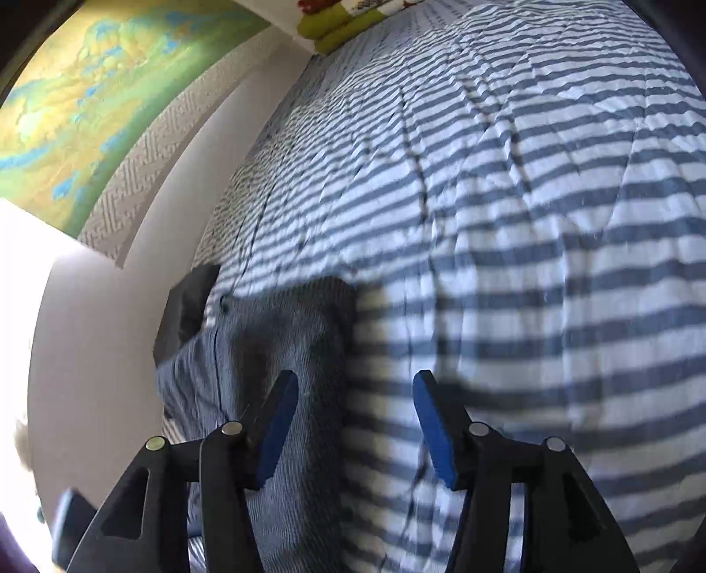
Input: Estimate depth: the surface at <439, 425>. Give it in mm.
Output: roughly 79 mm
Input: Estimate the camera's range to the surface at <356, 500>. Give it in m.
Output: roughly 0.14 m
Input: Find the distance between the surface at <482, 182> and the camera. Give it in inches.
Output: roughly 6 in
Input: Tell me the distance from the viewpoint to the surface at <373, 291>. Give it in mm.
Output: roughly 182 mm
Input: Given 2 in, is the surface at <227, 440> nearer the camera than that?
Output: no
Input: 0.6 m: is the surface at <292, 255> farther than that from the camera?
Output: no
